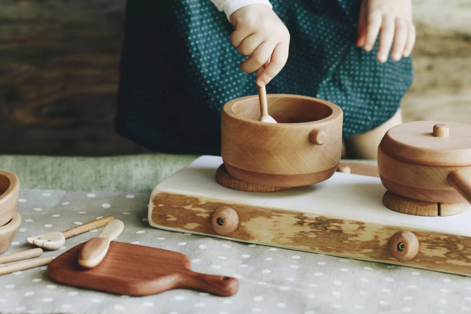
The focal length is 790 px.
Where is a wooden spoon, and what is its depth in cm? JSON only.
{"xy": [63, 235], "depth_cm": 72.0}
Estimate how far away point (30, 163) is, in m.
0.919
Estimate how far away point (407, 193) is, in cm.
69.5
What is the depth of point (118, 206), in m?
0.807
